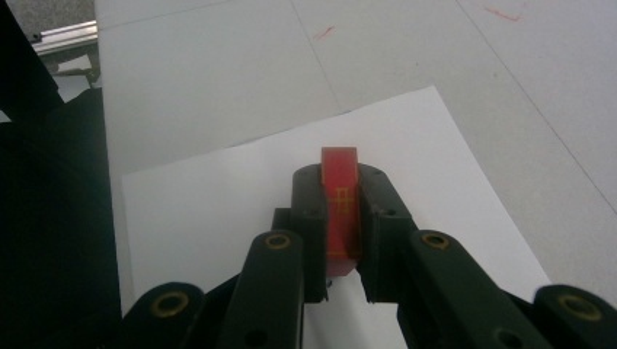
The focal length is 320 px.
Please report the distance between the lens and the spot at pixel (211,153). Answer in mm. 140 millimeters from the camera.
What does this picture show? A black gripper holds a red block with yellow markings above a white sheet of paper on a light grey surface.
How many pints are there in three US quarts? There are six pints in three US quarts.
At what distance from the camera does the point at (338,208) appear (mm)? Estimated at 92 millimeters.
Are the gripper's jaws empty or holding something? The jaws are holding something between them.
distance camera the spot at pixel (448,154)
Answer in mm. The spot at pixel (448,154) sits about 141 millimeters away.
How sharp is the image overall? Slightly soft and grainy
